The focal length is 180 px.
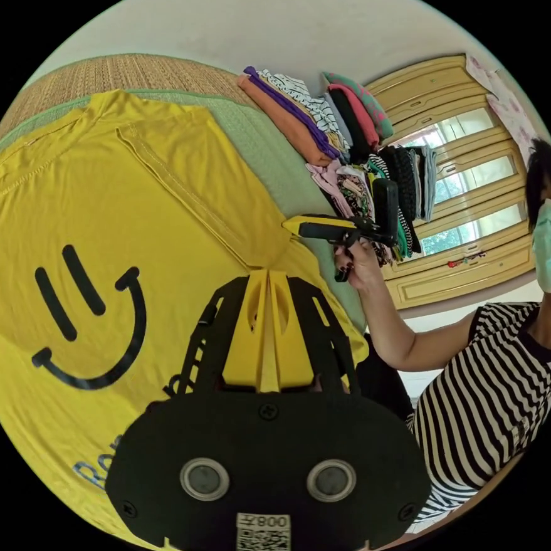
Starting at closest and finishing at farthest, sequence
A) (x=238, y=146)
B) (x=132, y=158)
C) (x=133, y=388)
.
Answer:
1. (x=133, y=388)
2. (x=132, y=158)
3. (x=238, y=146)

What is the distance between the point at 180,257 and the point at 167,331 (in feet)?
0.39

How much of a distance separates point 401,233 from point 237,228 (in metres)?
0.80

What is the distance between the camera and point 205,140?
1.147 feet

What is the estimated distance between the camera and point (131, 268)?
0.21 metres

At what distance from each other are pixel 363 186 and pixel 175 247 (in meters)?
0.84

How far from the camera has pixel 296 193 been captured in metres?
0.58

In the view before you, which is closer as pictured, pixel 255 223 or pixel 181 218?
pixel 181 218

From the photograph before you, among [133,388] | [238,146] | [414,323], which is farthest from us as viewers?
[414,323]

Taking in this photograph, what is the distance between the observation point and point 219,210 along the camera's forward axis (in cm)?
33.8

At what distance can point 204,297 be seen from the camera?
28.1cm

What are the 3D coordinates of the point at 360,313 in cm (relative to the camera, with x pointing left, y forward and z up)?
(-35.7, 68.7, -15.9)

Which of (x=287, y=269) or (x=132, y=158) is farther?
(x=287, y=269)

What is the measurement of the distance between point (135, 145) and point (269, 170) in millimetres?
385

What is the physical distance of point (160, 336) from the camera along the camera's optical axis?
0.713 ft

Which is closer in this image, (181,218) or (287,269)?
(181,218)

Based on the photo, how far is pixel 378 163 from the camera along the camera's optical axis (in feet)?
2.23

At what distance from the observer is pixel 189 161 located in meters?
0.31

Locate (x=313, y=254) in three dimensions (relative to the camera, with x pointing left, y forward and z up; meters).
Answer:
(-0.119, 0.541, 0.066)

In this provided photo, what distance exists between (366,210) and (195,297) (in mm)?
832

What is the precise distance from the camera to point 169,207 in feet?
0.88

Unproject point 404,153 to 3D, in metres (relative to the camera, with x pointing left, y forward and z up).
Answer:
(-1.010, 0.955, 0.949)

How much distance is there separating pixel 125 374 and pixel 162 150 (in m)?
0.41
